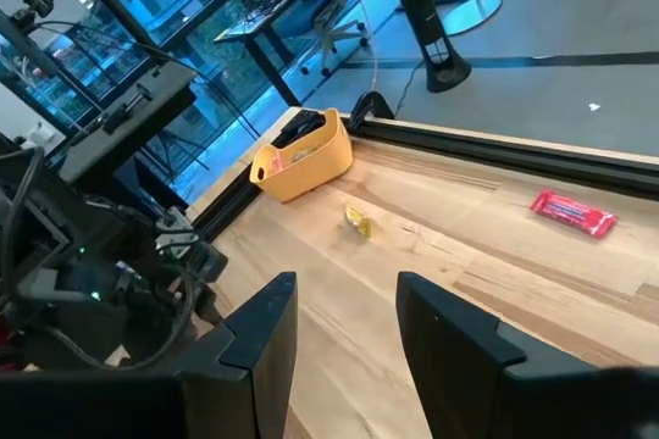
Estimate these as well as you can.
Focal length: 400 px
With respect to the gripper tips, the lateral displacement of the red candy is 19.6 centimetres to the right.
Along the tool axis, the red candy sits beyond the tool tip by 23.2 centimetres.
